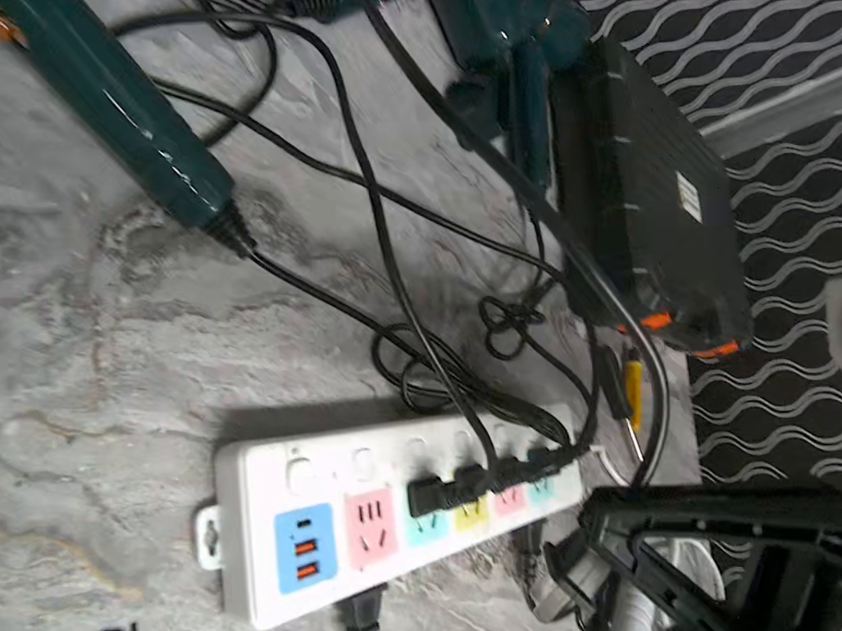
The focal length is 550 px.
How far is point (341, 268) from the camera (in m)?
0.35
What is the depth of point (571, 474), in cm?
44.1
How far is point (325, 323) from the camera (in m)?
0.33
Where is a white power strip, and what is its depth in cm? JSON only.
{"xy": [308, 532], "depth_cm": 26.4}
